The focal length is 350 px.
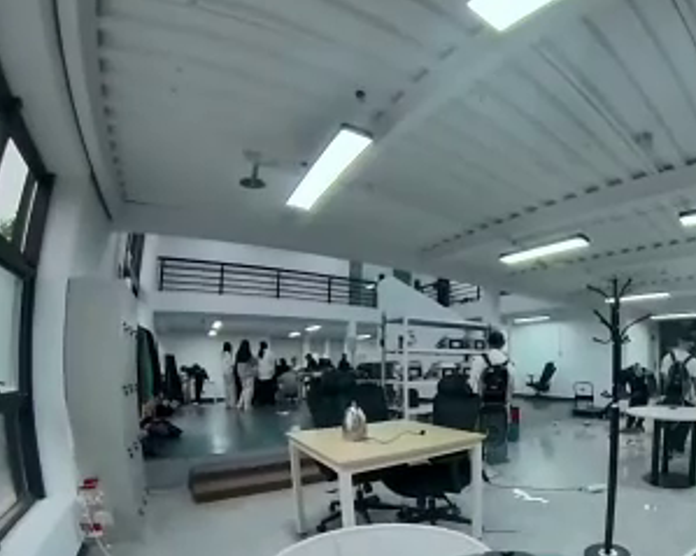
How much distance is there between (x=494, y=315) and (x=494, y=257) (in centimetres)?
80.6

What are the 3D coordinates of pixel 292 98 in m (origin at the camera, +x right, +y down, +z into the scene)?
(-0.415, -1.170, 2.460)

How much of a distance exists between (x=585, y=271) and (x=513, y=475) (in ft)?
9.873

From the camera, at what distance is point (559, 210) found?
3172 mm

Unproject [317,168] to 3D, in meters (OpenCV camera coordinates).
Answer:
(-0.219, -0.728, 2.547)

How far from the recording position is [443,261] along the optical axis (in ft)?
15.865

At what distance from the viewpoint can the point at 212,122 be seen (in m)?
2.729

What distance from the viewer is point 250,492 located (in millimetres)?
3181

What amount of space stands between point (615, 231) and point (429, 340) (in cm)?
275.8

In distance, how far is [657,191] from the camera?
2.253 meters

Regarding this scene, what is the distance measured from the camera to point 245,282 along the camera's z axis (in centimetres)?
661.9

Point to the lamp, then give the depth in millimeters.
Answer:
(329,168), 2538 millimeters

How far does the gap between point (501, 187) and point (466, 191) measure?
34.9cm

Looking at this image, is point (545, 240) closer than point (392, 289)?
Yes

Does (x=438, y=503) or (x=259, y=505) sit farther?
(x=259, y=505)

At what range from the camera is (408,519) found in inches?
84.35

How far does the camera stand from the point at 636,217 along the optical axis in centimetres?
296.5

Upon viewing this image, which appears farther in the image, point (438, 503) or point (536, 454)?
point (536, 454)
